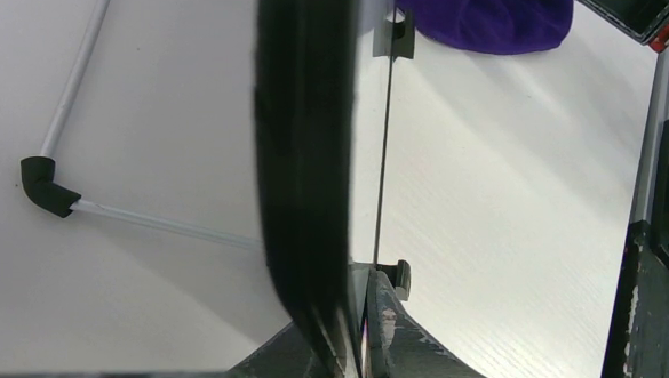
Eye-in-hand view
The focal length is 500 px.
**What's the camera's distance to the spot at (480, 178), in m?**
0.333 metres

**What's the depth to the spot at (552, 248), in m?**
0.349 metres

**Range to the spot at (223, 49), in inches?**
10.3 inches

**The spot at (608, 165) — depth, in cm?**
43.6 centimetres

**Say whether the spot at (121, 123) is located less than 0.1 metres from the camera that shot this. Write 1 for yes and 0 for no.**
0

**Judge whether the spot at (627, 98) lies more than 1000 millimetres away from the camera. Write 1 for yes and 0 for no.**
0

